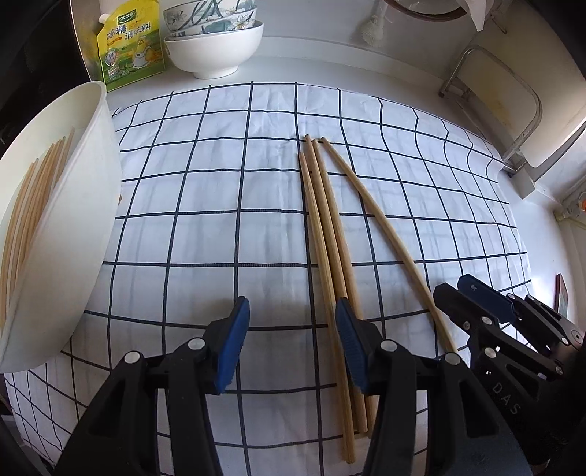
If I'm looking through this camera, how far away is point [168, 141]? roughly 17.3 centimetres
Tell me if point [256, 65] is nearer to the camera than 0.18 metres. no
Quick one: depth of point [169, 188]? roughly 15.4 centimetres
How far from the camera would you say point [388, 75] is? roughly 30.7 centimetres
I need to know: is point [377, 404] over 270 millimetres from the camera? no
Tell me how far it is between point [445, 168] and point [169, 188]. roughly 28.7 centimetres
